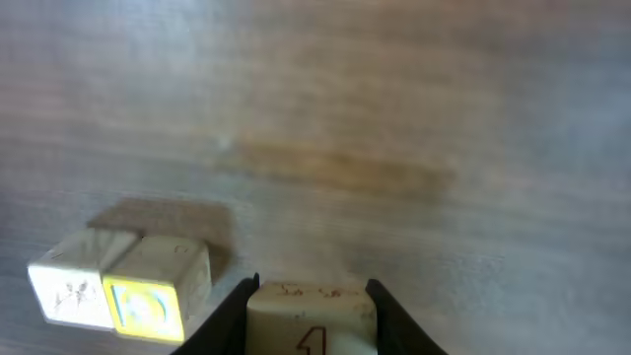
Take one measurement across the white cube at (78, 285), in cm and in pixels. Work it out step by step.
True size ≈ 3.9 cm
Opposite edges: (74, 323), (86, 230)
Size in pixels = √((86 - 74)² + (323 - 230)²) = 94 px
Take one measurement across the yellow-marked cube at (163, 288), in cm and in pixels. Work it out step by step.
True size ≈ 4.2 cm
Opposite edges: (104, 280), (207, 294)
Size in pixels = √((207 - 104)² + (294 - 280)²) = 104 px
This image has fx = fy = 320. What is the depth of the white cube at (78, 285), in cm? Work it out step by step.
Distance from the camera = focal length · true size / size in pixels = 320 · 3.9 / 94 = 13.3 cm
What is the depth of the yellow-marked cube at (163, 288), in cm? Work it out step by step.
Distance from the camera = focal length · true size / size in pixels = 320 · 4.2 / 104 = 12.9 cm
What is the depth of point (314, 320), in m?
0.08
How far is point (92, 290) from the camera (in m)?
0.12
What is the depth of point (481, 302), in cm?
14.4
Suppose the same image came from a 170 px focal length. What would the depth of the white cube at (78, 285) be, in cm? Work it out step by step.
Distance from the camera = focal length · true size / size in pixels = 170 · 3.9 / 94 = 7.1 cm
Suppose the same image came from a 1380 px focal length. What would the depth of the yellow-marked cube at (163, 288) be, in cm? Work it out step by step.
Distance from the camera = focal length · true size / size in pixels = 1380 · 4.2 / 104 = 55.7 cm
